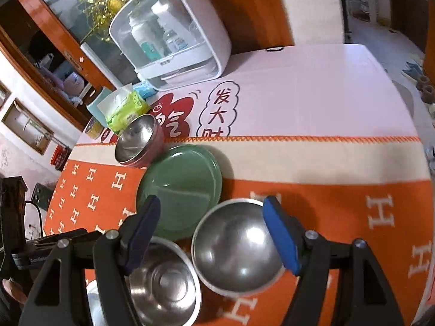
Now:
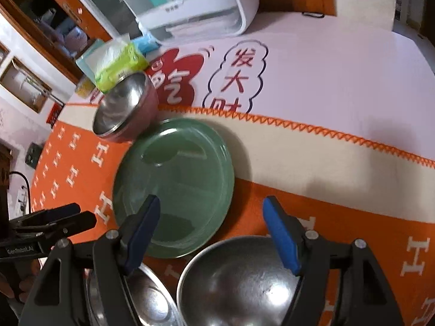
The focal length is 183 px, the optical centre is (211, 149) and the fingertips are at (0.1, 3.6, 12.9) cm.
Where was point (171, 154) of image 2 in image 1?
[178, 171]
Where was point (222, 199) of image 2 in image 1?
[214, 197]
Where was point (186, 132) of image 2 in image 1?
[187, 154]
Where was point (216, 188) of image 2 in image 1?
[210, 190]
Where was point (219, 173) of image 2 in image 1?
[211, 179]
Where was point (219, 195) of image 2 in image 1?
[212, 195]
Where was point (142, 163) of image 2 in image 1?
[156, 181]
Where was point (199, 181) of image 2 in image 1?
[199, 186]
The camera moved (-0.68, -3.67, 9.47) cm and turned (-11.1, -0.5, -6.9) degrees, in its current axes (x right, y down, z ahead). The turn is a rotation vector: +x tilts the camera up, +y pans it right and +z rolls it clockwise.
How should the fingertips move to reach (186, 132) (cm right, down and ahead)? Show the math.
Match in image 1: (187, 154)
Lens distortion: too large to triangulate
Depth by eye ~ 22.7 cm
Right of the camera = (x - centre x) * depth / focal length = (186 - 211) * 22.7 / 183 = -3.1 cm
Down from the camera = (y - centre y) * depth / focal length = (132 - 149) * 22.7 / 183 = -2.1 cm
From the fingertips = (right, down, depth) - fingertips = (-3.1, -2.1, 22.7) - (0.1, 3.6, 12.9) = (-3.2, -5.7, 9.8) cm
Would the fingertips close on that exact spot? no
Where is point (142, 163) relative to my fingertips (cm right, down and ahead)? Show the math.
Match in image 1: (156, 181)
Lens distortion: small
Corrected for the turn = (156, 181) rotated by (11.1, 0.5, 6.9) degrees = (157, 139)
Shift in y = 139 - 163 = -24 px
Pixels from centre = 139 - 149 = -10 px
Depth = (focal length * move down - pixels from centre * move ahead) / shift = (183 * (-3.67) - (-10) * 9.47) / (-24) = (-671.61 - (-94.7)) / (-24) = -576.91 / (-24) = 24.0 cm
Right of the camera ~ -9.6 cm
Down from the camera ~ 2.0 cm
From the fingertips = (right, down, depth) - fingertips = (-9.6, 2.0, 24.0) - (0.1, 3.6, 12.9) = (-9.7, -1.6, 11.1) cm
Would the fingertips close on that exact spot? no
